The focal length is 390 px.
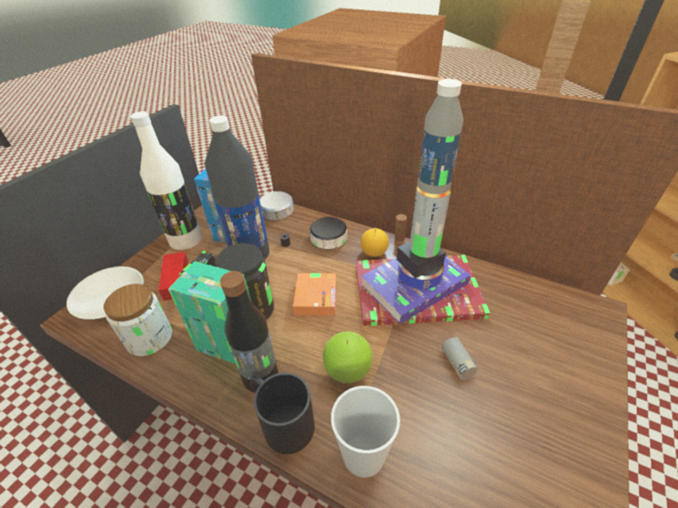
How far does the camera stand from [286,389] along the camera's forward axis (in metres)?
0.58

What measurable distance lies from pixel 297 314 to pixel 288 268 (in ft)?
0.44

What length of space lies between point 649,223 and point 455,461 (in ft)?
4.96

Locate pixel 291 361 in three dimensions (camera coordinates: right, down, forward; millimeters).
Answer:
(-82, 186, 674)

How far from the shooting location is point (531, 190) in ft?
2.98

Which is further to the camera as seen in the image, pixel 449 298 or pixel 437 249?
pixel 449 298

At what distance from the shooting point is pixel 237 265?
65.4 centimetres

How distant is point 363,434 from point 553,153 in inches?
27.30

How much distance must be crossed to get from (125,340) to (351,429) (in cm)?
40.1

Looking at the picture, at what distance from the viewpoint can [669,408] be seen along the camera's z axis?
4.126 ft

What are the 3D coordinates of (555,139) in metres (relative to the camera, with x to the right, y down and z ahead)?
(0.453, -0.240, 0.821)

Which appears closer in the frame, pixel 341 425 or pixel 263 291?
pixel 341 425

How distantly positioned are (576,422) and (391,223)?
709mm

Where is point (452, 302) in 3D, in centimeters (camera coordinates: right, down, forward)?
(21.4, 9.2, 74.1)

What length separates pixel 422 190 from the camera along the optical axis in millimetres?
616

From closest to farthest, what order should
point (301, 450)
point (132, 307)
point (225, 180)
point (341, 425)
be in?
point (341, 425) → point (301, 450) → point (132, 307) → point (225, 180)

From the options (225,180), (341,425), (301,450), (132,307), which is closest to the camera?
(341,425)

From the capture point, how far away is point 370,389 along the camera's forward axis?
0.51 m

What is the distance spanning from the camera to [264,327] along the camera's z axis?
55.8cm

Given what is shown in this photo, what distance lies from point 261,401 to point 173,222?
0.48m

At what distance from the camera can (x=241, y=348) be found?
1.808ft

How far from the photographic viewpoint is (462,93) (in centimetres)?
85.4
